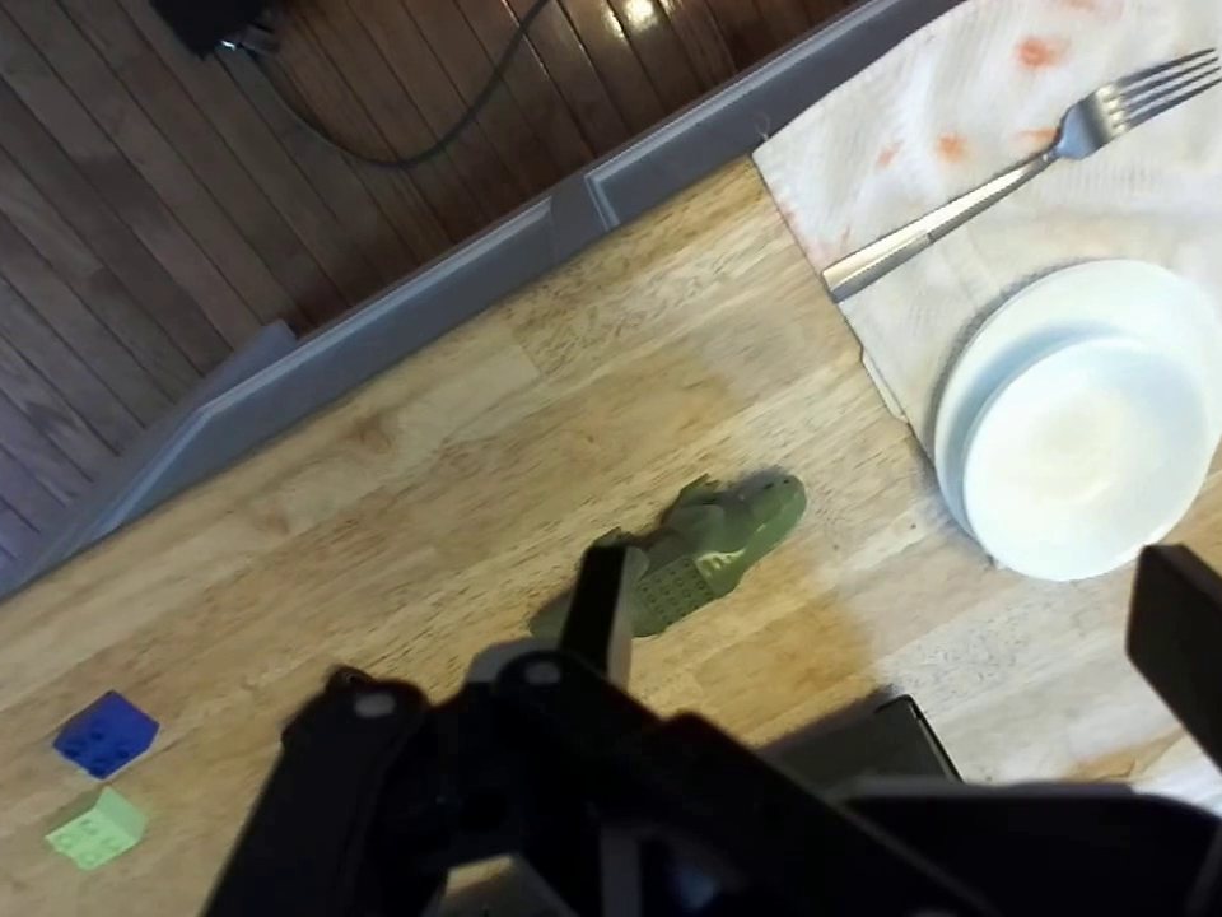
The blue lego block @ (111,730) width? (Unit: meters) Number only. 0.036
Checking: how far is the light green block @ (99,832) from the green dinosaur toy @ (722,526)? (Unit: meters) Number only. 0.380
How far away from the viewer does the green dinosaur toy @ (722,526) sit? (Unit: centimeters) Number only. 47.2
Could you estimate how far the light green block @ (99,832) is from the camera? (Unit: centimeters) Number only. 50.8
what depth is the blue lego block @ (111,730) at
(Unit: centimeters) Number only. 48.4
